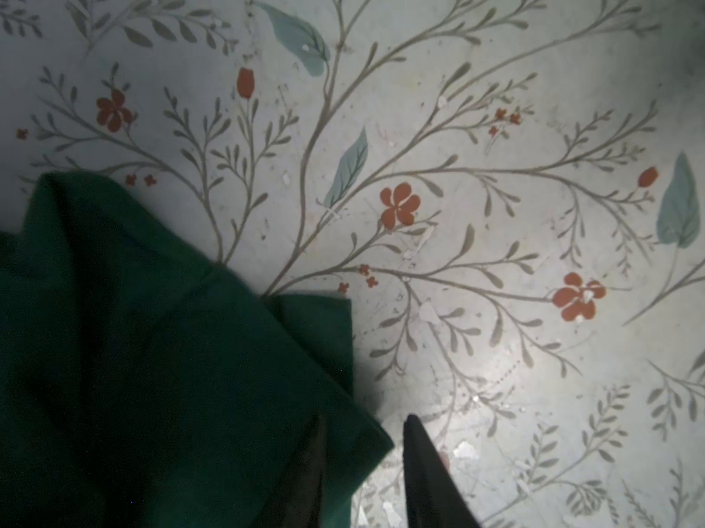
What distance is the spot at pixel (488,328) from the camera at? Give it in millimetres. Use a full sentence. From where the picture was taken, the spot at pixel (488,328) is about 111 millimetres away.
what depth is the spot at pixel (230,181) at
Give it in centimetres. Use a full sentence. In camera coordinates, the spot at pixel (230,181) has a depth of 10.9 centimetres.
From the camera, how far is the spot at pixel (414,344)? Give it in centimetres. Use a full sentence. The estimated depth of the spot at pixel (414,344) from the camera is 11.1 centimetres.
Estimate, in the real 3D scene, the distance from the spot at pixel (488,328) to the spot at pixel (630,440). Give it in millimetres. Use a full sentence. The straight-line distance between the spot at pixel (488,328) and the spot at pixel (630,440) is 71 millimetres.
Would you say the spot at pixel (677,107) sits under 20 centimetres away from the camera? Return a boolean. true
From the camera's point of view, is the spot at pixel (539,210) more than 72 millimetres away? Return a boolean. true
